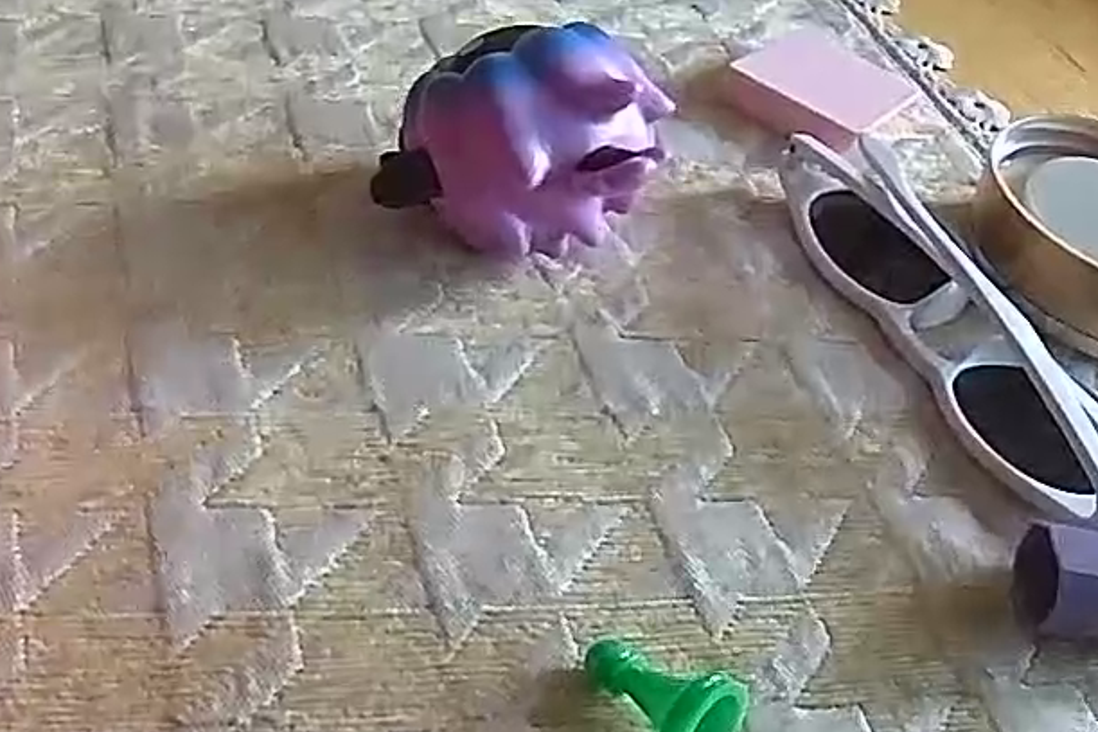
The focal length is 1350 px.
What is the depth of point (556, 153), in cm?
25.8
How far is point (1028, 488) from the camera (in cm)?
25.5
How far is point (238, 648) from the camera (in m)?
0.203
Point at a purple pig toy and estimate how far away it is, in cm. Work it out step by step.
Pixel: (532, 139)
Edges: (476, 248), (583, 24)
Span in the image = sqrt((583 - 476)^2 + (248 - 24)^2) = 248 px
Real span: about 5.0 cm
Distance = focal length * real span / span in the image = 1350 * 5.0 / 248 = 27.2 cm
